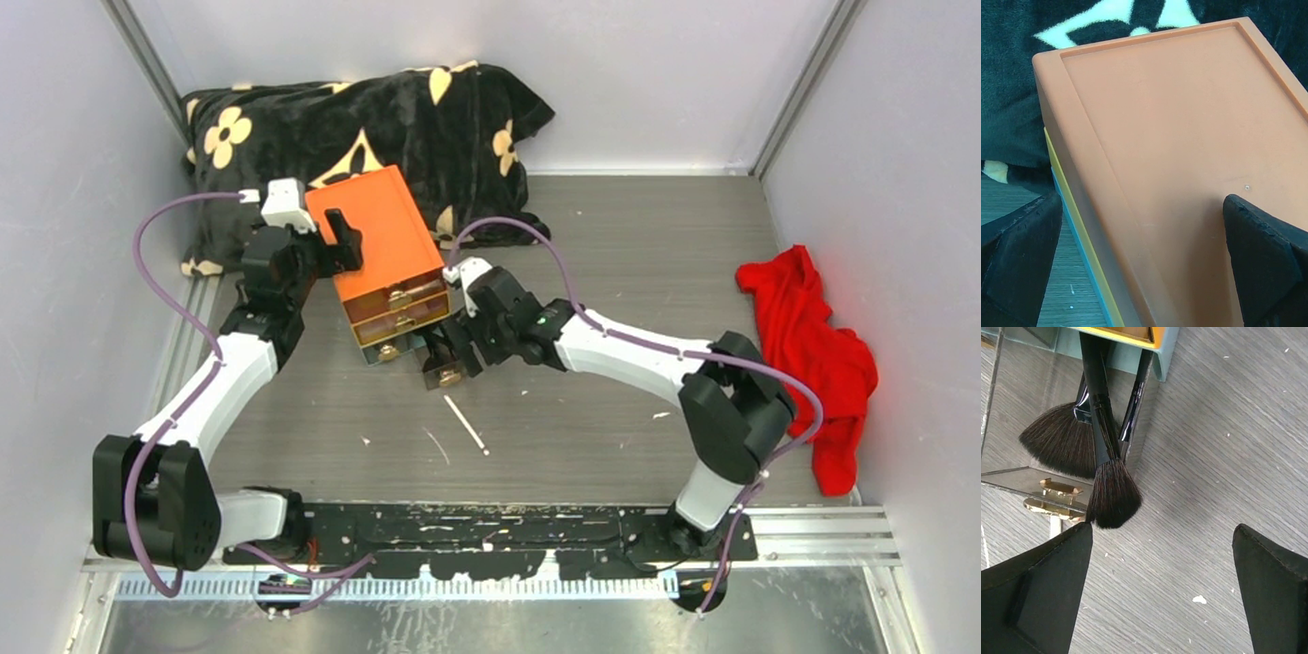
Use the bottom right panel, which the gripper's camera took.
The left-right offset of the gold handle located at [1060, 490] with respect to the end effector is 6 cm left.
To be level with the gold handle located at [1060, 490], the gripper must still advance 4 cm.
